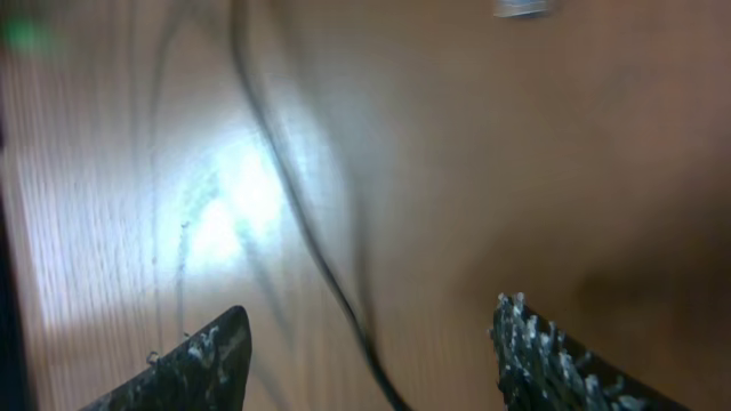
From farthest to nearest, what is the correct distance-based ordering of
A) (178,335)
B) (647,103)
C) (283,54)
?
(178,335) > (283,54) > (647,103)

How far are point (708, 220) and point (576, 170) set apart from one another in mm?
61

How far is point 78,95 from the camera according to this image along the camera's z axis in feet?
0.774

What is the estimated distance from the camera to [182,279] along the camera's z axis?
8.97 inches

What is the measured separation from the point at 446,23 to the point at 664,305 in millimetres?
172

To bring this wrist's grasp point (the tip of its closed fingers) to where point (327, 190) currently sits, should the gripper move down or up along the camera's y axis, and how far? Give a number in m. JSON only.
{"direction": "up", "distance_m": 0.042}

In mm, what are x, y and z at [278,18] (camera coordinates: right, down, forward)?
(-46, -103, 204)

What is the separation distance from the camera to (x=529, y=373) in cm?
7.6

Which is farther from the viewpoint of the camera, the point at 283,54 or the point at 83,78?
the point at 83,78

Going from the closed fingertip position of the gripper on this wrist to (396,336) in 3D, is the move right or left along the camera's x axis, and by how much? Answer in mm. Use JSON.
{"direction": "right", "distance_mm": 19}

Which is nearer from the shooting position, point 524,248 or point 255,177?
point 524,248

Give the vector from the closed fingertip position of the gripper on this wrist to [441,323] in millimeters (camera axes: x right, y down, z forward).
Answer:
(42, 28, 101)

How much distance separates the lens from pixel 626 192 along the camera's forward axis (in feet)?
0.569

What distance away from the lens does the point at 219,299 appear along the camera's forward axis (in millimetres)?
223

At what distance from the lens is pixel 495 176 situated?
18.6cm

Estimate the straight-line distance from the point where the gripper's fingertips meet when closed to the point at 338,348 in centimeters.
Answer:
12.4

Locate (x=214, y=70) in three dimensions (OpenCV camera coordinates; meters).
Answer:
(-0.086, -0.078, 0.214)

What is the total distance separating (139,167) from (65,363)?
5.88 inches

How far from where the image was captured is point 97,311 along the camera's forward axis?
0.243 meters

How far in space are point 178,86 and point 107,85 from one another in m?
0.051

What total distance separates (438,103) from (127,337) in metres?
0.242

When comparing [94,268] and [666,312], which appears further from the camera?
[94,268]

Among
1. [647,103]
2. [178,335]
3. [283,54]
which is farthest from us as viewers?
[178,335]

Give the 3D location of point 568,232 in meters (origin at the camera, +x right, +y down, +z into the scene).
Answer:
(0.101, 0.014, 0.180)

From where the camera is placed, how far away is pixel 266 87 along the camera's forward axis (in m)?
0.208

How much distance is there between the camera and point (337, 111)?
200 millimetres

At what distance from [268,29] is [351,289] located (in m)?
0.152
